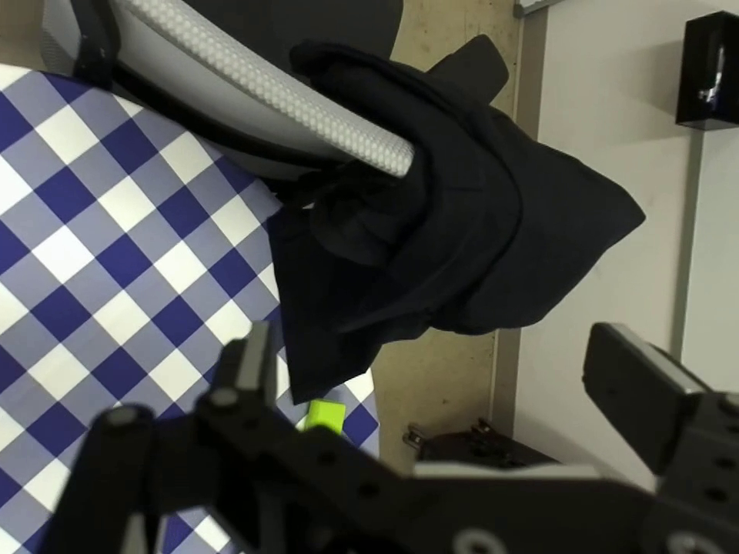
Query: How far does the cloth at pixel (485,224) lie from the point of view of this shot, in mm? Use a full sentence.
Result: The distance from the camera to the cloth at pixel (485,224) is 333 mm.
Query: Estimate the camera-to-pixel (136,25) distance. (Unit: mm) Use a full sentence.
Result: Pixel (136,25) is at a depth of 469 mm.
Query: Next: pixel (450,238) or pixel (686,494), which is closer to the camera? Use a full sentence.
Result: Comparing pixel (450,238) with pixel (686,494), the nearer to the camera is pixel (686,494).
